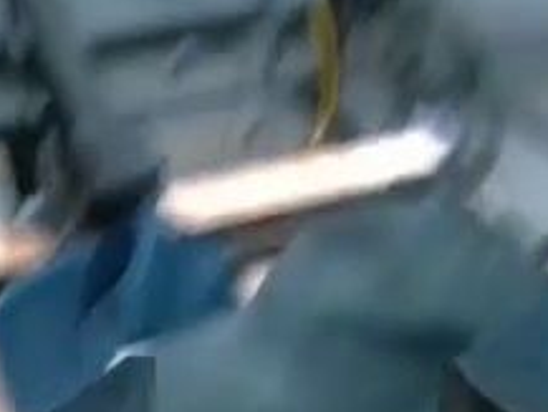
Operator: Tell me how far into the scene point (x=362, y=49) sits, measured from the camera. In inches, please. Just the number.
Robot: 136.9
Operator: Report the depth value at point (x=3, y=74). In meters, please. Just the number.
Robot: 1.088
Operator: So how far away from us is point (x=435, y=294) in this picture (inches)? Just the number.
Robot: 14.5
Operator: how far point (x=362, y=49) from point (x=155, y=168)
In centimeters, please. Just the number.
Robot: 286.2
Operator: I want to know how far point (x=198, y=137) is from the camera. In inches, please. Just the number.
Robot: 114.6
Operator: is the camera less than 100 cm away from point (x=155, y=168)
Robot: yes
